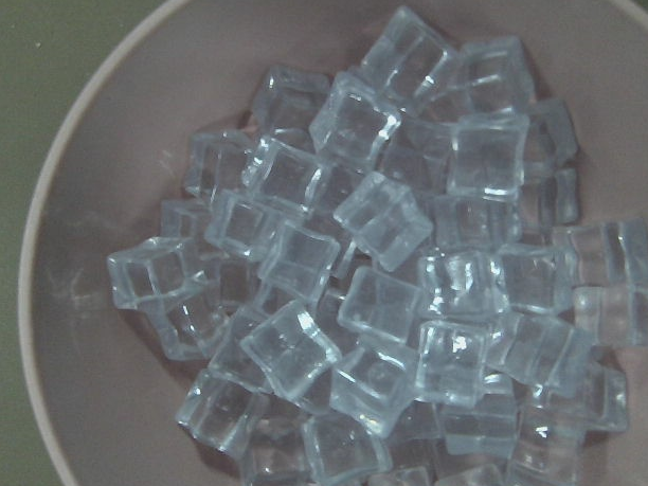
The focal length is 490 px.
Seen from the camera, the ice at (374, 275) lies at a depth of 16.2 cm.
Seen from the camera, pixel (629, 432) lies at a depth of 16.0 cm.
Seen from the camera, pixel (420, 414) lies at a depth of 16.5 cm.
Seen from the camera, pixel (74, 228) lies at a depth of 14.2 cm.
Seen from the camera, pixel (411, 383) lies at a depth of 15.9 cm.
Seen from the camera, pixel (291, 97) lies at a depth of 17.8 cm.
